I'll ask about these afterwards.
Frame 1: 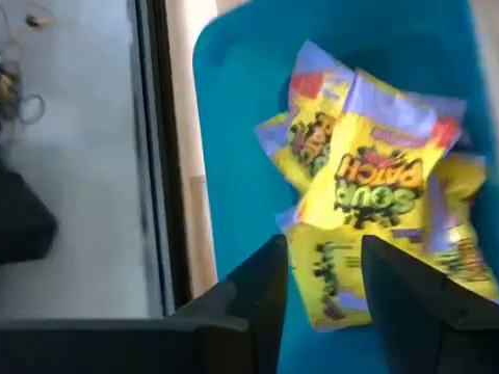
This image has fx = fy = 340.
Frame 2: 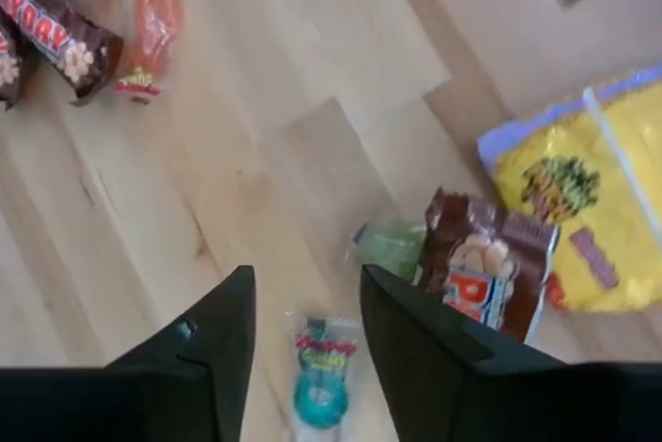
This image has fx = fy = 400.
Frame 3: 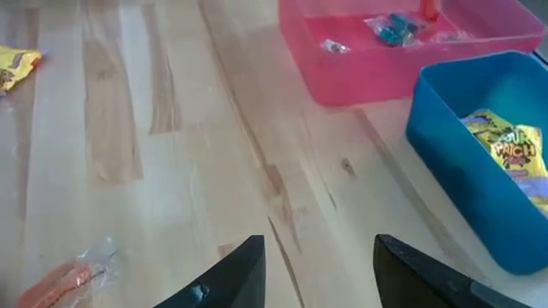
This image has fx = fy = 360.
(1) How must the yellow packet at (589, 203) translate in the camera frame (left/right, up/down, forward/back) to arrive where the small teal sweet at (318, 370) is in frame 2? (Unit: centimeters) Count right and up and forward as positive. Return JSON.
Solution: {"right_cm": -9.3, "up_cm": -7.3, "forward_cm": 3.6}
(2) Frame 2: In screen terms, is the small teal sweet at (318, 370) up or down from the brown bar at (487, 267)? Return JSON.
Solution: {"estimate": "down"}
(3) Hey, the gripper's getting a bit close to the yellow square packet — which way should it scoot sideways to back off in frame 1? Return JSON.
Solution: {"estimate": "left"}
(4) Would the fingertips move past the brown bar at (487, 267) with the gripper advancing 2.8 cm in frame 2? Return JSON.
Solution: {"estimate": true}
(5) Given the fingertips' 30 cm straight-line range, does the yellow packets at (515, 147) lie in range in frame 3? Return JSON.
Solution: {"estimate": true}
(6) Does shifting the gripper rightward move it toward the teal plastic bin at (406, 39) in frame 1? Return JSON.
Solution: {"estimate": true}
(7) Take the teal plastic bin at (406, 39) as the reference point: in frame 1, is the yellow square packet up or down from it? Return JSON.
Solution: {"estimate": "down"}
